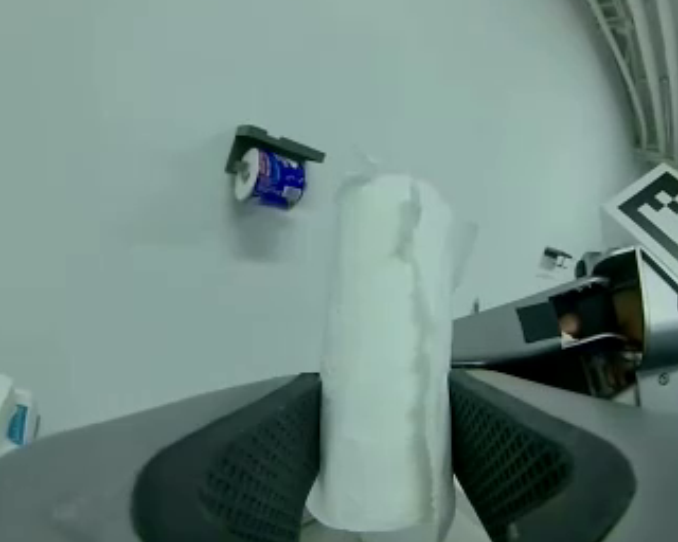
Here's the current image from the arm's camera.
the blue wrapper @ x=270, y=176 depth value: 548 mm
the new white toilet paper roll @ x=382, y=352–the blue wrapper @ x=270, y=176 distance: 509 mm
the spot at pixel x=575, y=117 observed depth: 1404 mm
